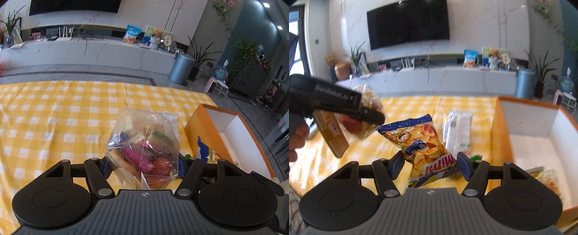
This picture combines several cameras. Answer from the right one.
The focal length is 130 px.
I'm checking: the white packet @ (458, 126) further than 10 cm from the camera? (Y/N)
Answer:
Y
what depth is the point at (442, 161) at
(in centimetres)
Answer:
Around 12.1 cm
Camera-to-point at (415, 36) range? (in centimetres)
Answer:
Around 163.3 cm
